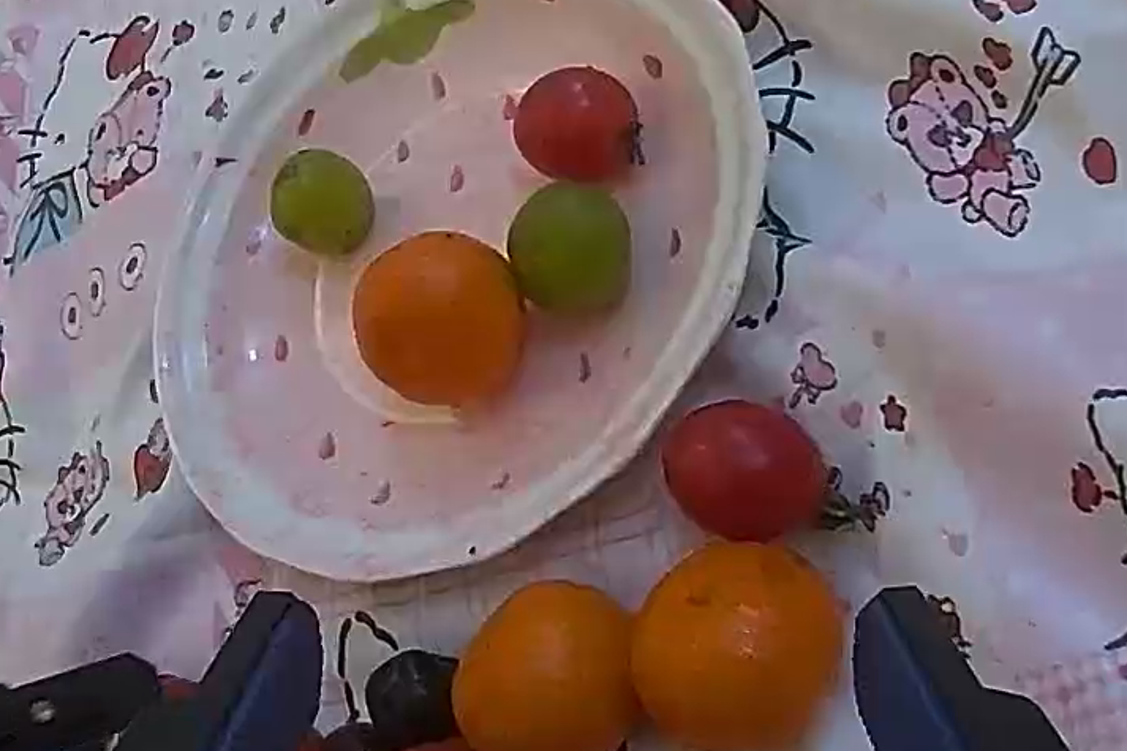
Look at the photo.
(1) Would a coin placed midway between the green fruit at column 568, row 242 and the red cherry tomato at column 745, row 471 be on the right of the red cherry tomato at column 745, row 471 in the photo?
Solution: No
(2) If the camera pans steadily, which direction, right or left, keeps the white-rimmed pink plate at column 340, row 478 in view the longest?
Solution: Left
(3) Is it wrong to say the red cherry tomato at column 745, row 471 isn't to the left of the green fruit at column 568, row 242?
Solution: No
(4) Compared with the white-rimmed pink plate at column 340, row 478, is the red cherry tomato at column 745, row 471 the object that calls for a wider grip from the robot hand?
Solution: No
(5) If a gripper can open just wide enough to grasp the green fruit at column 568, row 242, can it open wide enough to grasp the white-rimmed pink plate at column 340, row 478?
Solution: No
